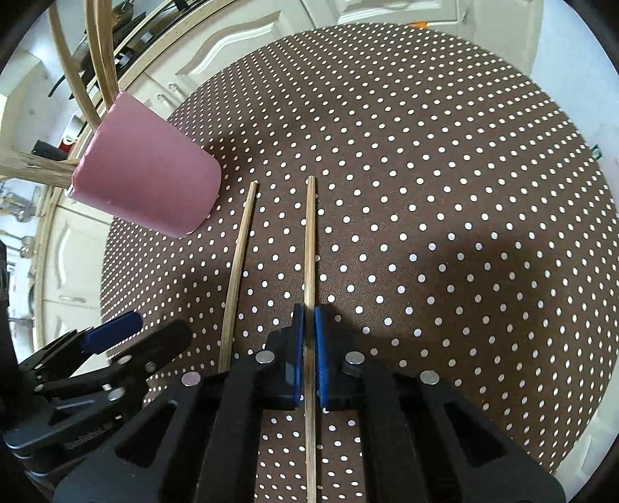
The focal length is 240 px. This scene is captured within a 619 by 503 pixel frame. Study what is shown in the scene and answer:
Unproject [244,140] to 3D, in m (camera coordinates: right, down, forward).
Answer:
(-0.055, -0.095, 0.181)

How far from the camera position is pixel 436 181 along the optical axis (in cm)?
11.8

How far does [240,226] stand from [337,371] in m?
0.120

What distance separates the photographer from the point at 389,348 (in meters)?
0.110

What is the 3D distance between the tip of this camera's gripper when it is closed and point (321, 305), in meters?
0.017

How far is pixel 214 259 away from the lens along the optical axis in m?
0.163

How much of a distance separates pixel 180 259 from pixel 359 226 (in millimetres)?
144

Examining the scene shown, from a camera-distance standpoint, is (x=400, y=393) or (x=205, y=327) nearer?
(x=400, y=393)

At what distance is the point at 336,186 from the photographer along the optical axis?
0.140m

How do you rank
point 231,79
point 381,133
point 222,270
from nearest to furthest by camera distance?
point 381,133
point 222,270
point 231,79

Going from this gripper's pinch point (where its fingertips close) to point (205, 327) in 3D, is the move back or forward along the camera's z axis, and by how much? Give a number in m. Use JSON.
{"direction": "forward", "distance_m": 0.025}

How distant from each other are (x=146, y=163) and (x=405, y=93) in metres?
0.184

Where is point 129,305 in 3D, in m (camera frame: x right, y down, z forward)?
(-0.198, 0.059, 0.202)

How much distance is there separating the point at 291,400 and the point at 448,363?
8.5 cm

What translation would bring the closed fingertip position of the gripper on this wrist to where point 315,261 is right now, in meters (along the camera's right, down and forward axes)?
(0.002, -0.031, 0.005)

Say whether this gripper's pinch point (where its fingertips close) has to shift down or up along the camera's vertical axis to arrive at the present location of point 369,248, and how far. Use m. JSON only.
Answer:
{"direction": "up", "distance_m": 0.038}

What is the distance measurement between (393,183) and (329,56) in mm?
158

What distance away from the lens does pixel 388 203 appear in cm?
12.6

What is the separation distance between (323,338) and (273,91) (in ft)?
0.695

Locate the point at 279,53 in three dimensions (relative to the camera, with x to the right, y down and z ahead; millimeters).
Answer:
(-35, -232, 205)

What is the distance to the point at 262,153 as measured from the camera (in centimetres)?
16.9

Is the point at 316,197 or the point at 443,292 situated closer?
the point at 443,292

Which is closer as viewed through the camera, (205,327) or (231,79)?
(205,327)

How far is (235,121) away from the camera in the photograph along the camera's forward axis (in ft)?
0.636

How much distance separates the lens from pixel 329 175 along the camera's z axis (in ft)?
0.470

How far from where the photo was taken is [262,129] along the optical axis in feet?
0.578

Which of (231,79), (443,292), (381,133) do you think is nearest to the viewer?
(443,292)
